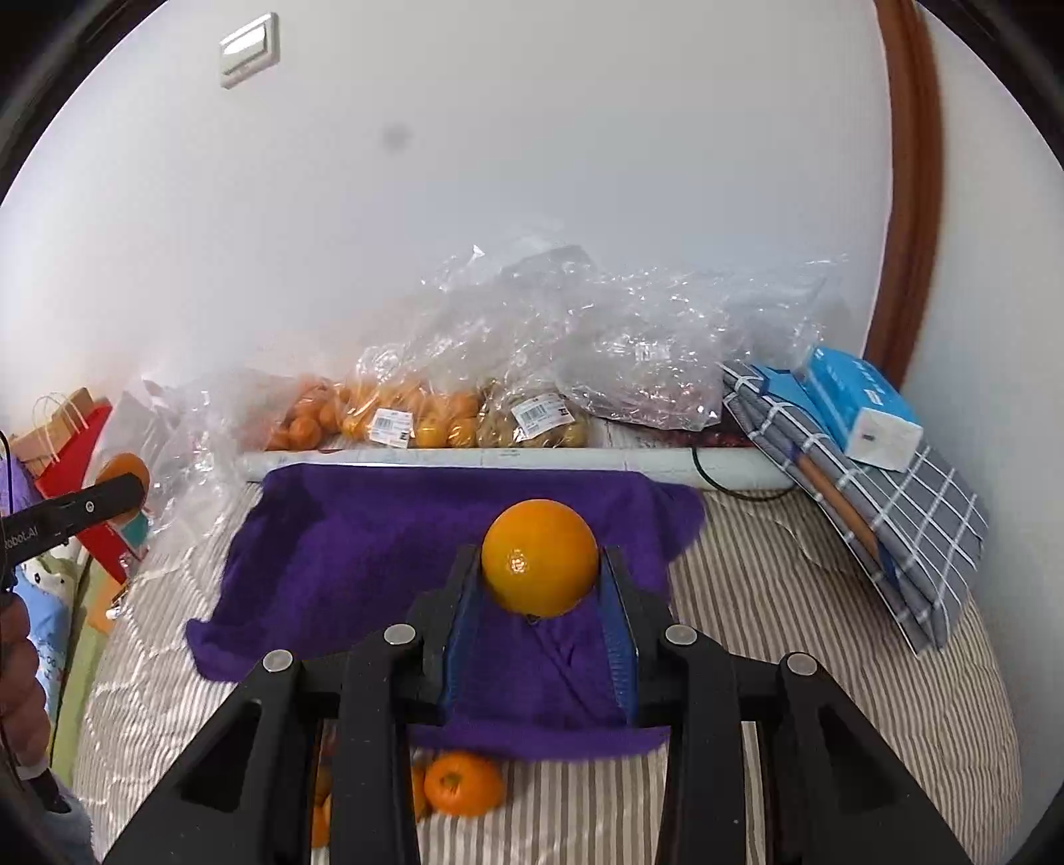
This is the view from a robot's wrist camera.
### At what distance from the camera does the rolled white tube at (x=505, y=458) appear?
around 34.8 cm

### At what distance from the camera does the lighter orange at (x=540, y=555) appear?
around 10.5 cm

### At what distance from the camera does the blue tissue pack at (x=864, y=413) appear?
around 27.8 cm

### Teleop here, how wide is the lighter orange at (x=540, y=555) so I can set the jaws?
around 3.2 cm

